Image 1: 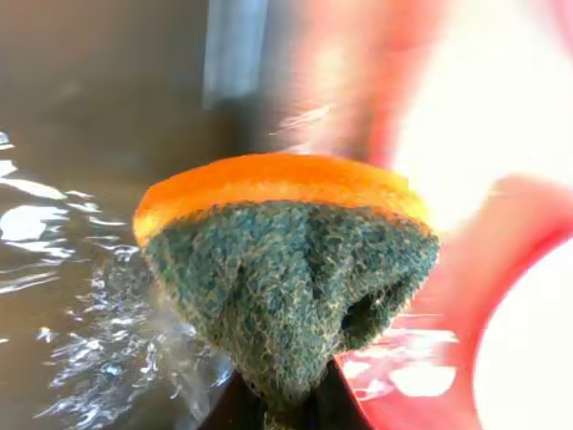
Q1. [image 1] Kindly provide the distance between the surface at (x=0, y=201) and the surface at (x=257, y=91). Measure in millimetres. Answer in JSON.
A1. {"value_mm": 94}

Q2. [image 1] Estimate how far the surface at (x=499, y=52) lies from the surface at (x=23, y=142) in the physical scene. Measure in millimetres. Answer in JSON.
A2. {"value_mm": 201}

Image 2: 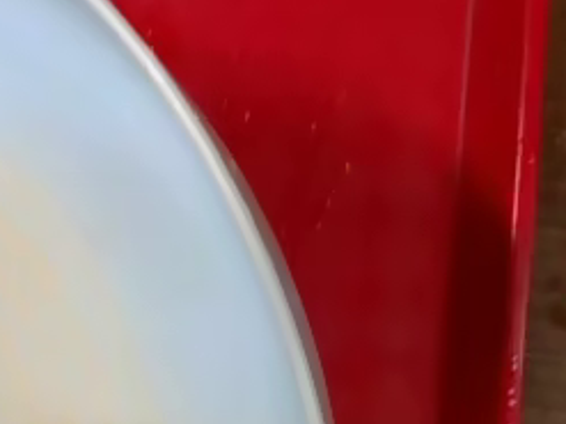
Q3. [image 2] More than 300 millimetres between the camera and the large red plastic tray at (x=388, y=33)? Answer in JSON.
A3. {"value": false}

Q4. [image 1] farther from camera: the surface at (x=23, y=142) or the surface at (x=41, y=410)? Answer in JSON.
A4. {"value": "surface at (x=41, y=410)"}

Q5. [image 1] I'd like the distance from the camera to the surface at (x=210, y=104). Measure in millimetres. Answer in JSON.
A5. {"value_mm": 145}

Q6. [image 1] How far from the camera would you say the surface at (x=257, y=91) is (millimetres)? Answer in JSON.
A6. {"value_mm": 151}

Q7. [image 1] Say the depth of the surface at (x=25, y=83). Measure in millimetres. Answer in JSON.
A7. {"value_mm": 124}

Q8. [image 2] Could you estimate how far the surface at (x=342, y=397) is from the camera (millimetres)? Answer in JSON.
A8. {"value_mm": 176}

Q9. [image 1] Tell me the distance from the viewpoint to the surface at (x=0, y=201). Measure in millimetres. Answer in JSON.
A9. {"value_mm": 129}

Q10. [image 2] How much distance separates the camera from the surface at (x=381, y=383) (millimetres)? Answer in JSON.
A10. {"value_mm": 176}

